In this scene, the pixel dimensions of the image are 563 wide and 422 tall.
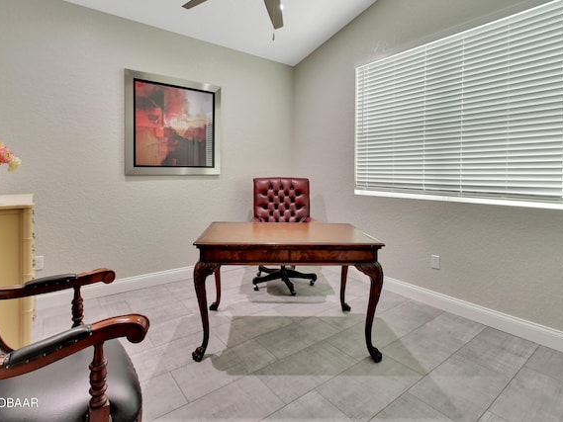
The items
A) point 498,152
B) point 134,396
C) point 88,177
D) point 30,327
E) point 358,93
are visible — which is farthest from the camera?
point 358,93

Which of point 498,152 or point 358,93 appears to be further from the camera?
point 358,93

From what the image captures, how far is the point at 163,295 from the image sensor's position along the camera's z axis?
3.15 meters

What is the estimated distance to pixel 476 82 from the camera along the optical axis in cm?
261

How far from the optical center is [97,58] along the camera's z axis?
9.64 feet

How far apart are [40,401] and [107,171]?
2.53 meters

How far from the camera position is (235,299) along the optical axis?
9.99ft

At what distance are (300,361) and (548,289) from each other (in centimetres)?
183

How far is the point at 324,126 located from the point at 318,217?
1.17m

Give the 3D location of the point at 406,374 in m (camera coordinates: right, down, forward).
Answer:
(0.75, 0.99, 1.93)

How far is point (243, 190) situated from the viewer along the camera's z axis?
4.06 meters

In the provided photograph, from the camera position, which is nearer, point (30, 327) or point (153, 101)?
point (30, 327)

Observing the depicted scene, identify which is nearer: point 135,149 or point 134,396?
point 134,396

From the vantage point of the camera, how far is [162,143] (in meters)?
3.38

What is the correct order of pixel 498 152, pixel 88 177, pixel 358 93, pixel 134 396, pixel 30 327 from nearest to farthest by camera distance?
pixel 134 396, pixel 30 327, pixel 498 152, pixel 88 177, pixel 358 93

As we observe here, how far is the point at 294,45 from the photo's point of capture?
3.88m

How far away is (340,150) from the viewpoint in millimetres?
3799

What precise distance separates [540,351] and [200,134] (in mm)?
3575

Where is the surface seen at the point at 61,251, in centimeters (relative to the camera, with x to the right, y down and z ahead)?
(-201, 37, 286)

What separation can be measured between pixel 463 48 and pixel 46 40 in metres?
3.55

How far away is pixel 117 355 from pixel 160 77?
2921 millimetres

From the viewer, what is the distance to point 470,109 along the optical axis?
8.72 ft

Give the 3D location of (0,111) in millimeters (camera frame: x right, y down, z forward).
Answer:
(-2278, -809, 2525)
